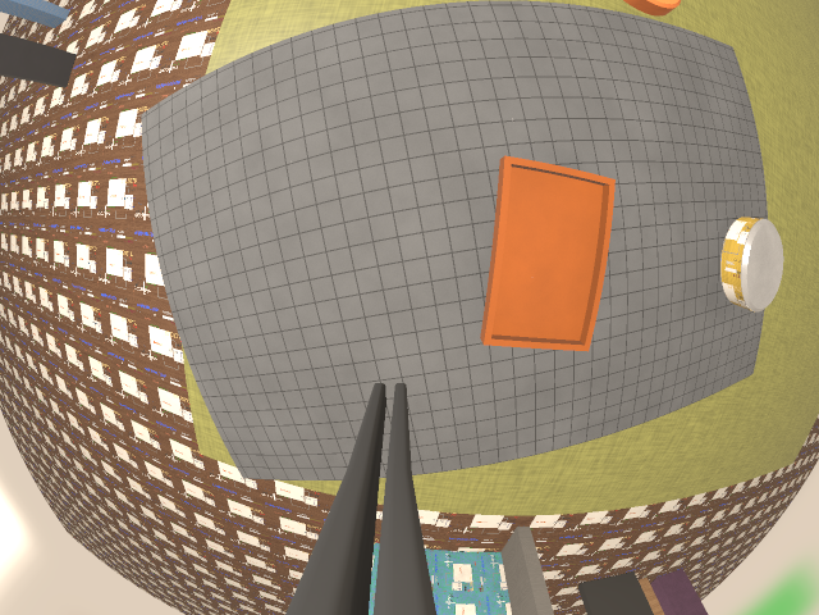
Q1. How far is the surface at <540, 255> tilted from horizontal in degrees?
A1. about 0 deg

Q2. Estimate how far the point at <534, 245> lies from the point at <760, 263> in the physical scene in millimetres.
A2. about 225 mm

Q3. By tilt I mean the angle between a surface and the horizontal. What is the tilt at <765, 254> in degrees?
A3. about 0 deg

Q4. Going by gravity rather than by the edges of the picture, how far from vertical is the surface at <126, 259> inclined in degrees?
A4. about 90 deg

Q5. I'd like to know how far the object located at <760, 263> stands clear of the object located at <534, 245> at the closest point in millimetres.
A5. about 140 mm

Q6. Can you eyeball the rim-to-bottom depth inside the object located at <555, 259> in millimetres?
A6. about 9 mm

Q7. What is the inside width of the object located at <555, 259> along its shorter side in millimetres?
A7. about 71 mm

